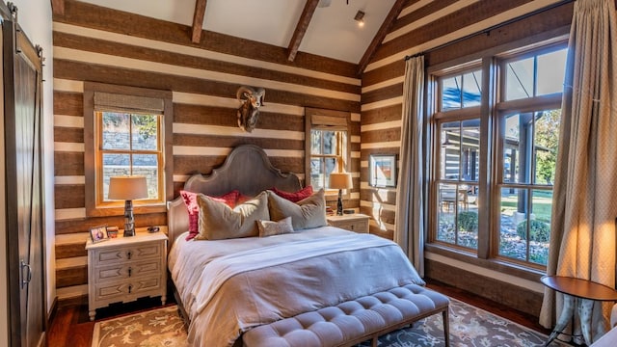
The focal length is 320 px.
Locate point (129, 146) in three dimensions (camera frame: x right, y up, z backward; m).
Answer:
(-2.08, 0.31, -3.70)

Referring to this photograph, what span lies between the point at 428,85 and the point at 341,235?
94.3 inches

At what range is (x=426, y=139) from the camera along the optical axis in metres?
4.25

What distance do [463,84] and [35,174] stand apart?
440 cm

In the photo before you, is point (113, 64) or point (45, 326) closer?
point (45, 326)

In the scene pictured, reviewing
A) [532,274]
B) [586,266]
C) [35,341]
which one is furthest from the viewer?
[532,274]

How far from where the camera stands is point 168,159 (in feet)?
12.5

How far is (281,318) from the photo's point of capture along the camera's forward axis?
214cm

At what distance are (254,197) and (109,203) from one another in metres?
1.65

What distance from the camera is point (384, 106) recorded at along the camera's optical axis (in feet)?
16.3

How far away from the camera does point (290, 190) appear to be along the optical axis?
181 inches

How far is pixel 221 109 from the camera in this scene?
4191 millimetres

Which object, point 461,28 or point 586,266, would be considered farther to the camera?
point 461,28

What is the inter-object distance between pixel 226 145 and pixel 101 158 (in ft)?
4.61

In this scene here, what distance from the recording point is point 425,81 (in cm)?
428

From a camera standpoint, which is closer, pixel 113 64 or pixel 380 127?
pixel 113 64

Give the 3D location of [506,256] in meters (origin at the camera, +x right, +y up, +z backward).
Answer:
(2.21, -0.93, -3.55)

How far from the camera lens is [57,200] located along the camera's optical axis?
3324mm

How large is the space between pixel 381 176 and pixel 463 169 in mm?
1279

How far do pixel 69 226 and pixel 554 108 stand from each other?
5.09 metres

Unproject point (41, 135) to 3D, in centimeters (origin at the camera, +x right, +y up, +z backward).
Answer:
(-207, 30, -247)

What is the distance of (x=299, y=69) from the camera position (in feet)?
15.7

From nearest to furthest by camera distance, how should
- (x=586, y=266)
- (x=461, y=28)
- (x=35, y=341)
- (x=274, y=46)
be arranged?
(x=35, y=341) → (x=586, y=266) → (x=461, y=28) → (x=274, y=46)
